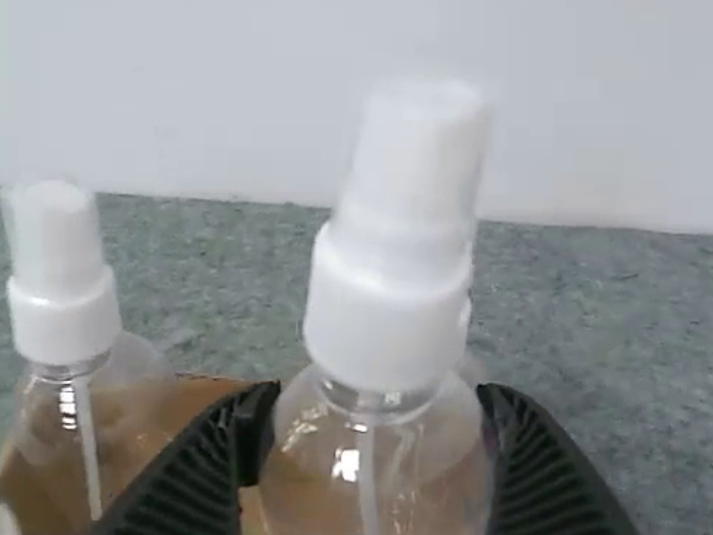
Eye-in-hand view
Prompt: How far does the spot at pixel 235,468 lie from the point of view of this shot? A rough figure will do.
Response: 0.10 m.

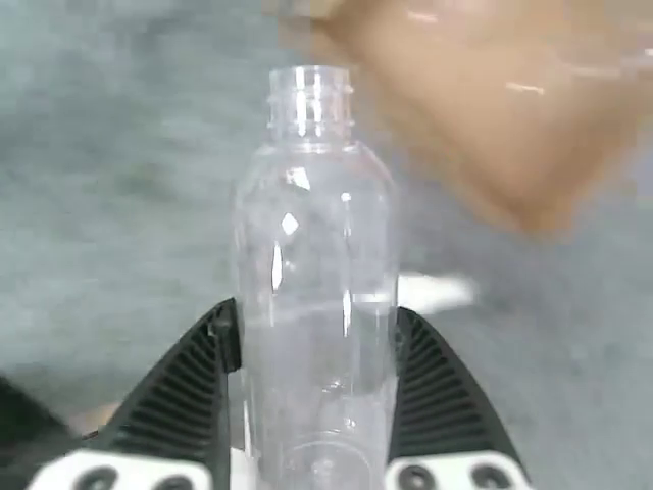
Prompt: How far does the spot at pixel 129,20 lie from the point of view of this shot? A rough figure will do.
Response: 0.22 m.

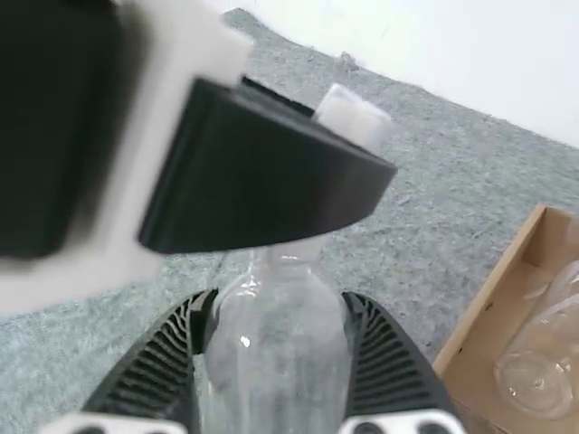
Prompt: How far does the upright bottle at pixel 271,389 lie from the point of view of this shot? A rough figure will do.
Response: 0.12 m.

